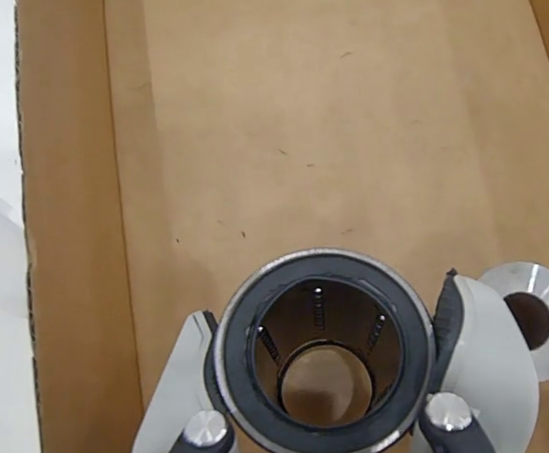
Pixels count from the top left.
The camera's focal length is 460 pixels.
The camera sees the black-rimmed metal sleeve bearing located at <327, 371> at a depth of 7 inches.
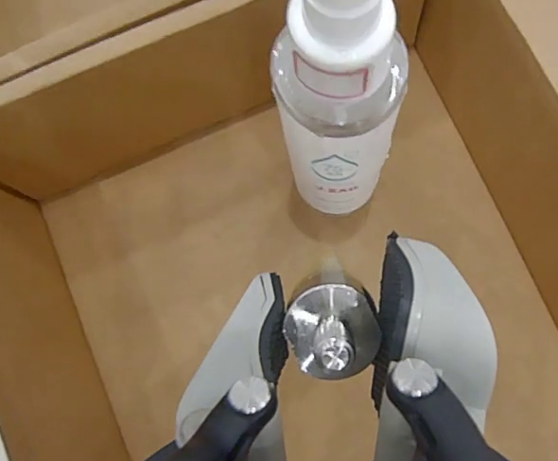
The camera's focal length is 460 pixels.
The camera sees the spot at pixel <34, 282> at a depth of 8 inches.
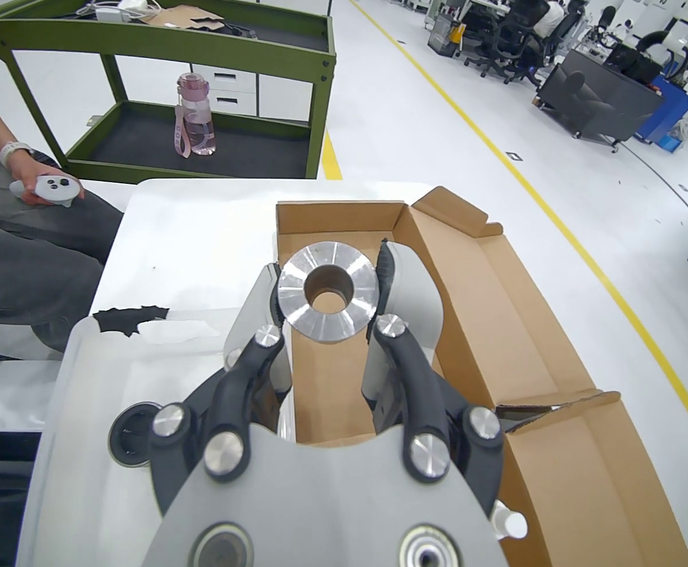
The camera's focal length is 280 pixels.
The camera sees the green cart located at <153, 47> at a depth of 17 inches.
